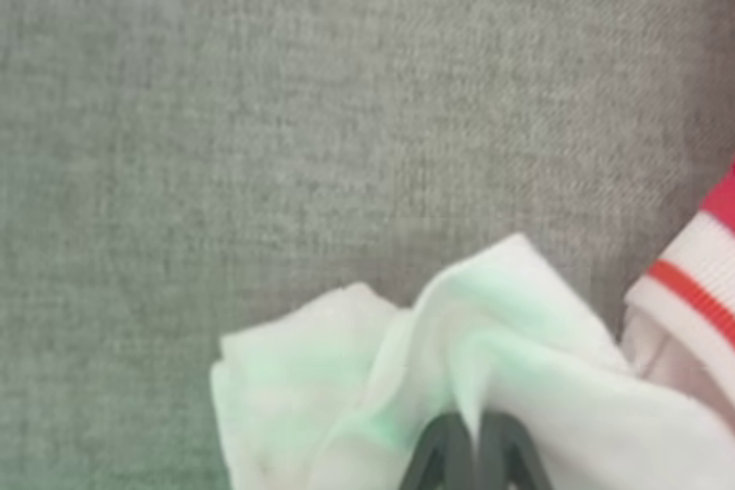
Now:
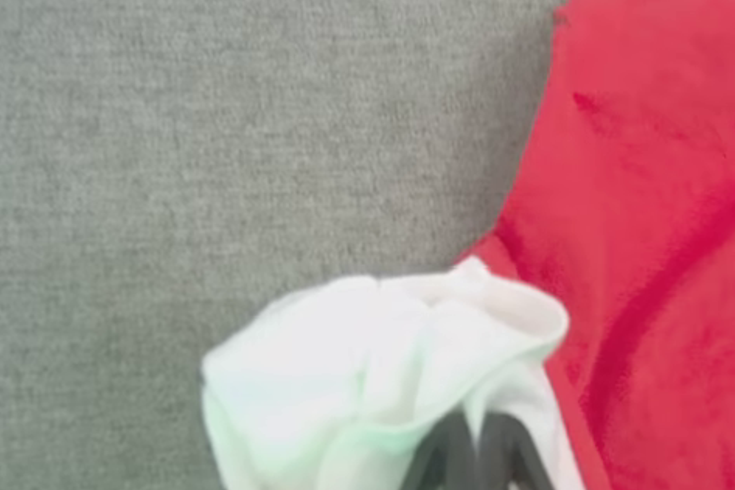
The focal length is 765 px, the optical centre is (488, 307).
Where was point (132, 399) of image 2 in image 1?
[434, 267]
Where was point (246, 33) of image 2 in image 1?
out of view
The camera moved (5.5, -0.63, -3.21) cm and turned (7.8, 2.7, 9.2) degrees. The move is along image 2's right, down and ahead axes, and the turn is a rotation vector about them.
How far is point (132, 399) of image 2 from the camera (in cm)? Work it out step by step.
In image 1: (434, 267)
Lens distortion: small
With the camera's turn undone = (434, 267) rotated by (-7.8, -2.7, -9.2) degrees = (400, 383)
Disparity in x = 400 - 132 = 268 px
Pixels from centre = 400 - 488 = -88 px
Depth = (focal length * move right - pixels from centre * move ahead) / disparity = (765 * 5.5 - (-88) * (-3.21)) / 268 = (4207.5 - 282.48) / 268 = 3925.02 / 268 = 14.6 cm
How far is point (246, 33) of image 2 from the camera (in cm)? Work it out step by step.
In image 1: out of view, so can't triangulate
Depth by eye ~ 17.1 cm
